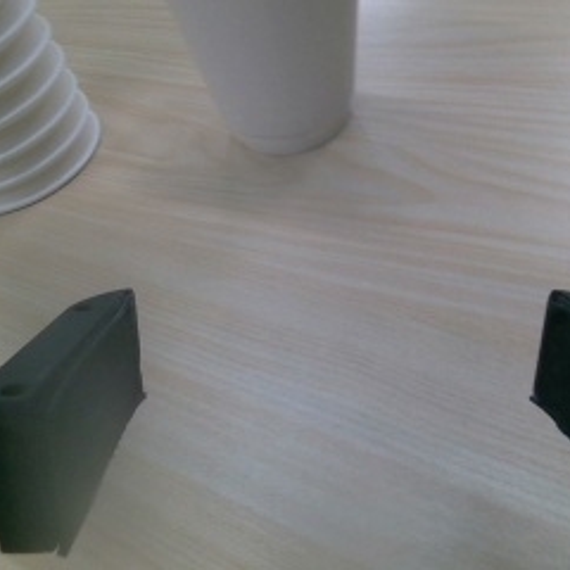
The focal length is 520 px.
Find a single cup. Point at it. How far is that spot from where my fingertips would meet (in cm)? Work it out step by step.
Where the fingertips would meet: pixel (332, 314), depth ≈ 11.2 cm
Single cup: pixel (283, 65), depth ≈ 19.6 cm
Forward = object depth - fingertip depth = 19.6 - 11.2 = 8.4 cm
Right of the fingertips ≈ -1.2 cm
Down from the fingertips ≈ -9.0 cm
Straight-line distance = √(forward² + right² + down²) = √(8.4² + (-1.2)² + (-9.0)²) = 12.4 cm
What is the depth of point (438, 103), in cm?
24.3
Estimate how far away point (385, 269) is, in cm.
18.9
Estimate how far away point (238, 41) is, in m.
0.188
